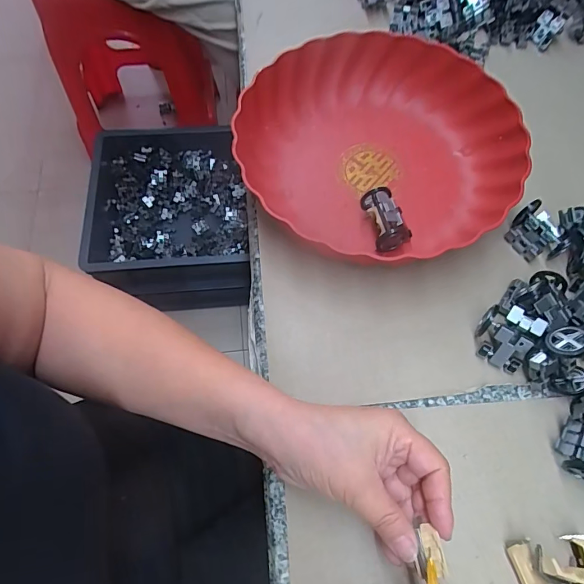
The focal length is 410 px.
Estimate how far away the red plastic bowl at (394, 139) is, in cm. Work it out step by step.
Edge pixels: (233, 147), (530, 147)
Physical size ≈ 27.1 cm
Apparent size = 530 - 233 = 297 px
Depth = focal length · physical size / apparent size = 410 · 27.1 / 297 = 37.4 cm
